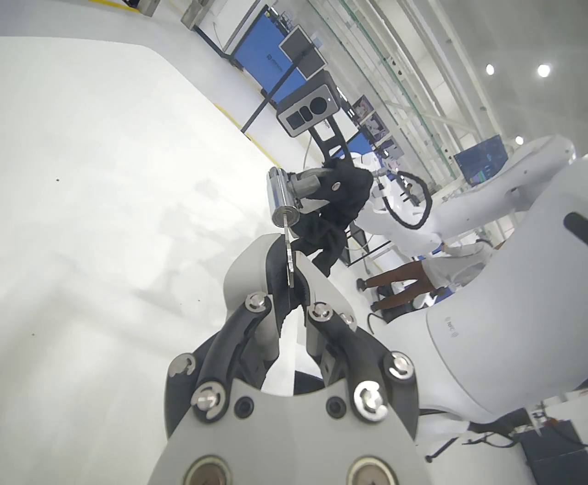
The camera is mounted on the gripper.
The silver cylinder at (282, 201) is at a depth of 5.3 inches.
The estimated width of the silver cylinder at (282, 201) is 0.7 inches.
